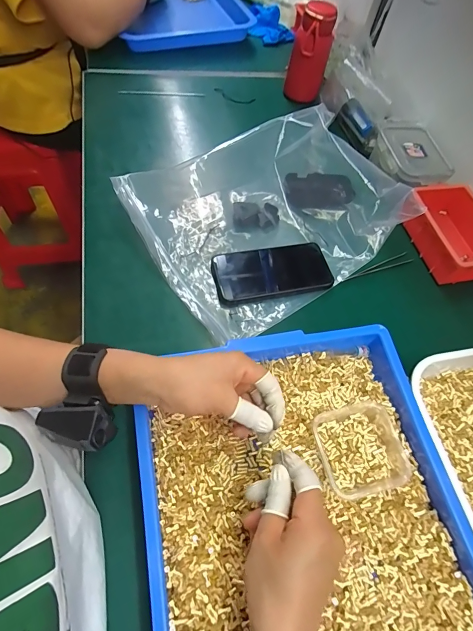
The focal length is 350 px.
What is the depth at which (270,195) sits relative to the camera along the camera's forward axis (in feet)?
1.79

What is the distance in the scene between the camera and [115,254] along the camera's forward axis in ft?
1.57

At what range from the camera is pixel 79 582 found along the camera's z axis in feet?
0.88

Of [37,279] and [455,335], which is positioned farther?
[37,279]

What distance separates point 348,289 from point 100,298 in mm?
335

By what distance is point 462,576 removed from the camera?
0.32m

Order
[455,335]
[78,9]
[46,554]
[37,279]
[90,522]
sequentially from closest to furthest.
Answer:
[46,554] < [90,522] < [455,335] < [78,9] < [37,279]

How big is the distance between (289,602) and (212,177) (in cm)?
51.2

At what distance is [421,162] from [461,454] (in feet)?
1.41

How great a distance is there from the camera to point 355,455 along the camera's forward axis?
354mm

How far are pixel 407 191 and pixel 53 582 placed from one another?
54.5 cm

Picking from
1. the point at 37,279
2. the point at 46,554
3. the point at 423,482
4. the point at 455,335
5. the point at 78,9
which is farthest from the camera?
the point at 37,279

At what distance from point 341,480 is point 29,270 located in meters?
1.30

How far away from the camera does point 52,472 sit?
0.27m

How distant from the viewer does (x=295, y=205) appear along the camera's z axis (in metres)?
0.54

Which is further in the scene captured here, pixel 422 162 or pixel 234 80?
pixel 234 80

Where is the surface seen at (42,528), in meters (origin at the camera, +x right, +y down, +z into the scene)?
(-0.117, 0.128, 0.209)

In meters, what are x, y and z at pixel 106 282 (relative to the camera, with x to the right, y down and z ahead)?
(-0.172, -0.043, 0.459)

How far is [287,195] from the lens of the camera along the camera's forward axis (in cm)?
54.3

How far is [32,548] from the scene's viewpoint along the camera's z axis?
0.20 m

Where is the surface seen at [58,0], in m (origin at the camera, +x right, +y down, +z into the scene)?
(-0.322, -0.570, 0.628)

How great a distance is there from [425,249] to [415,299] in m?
0.08

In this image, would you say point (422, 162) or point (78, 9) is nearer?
point (422, 162)
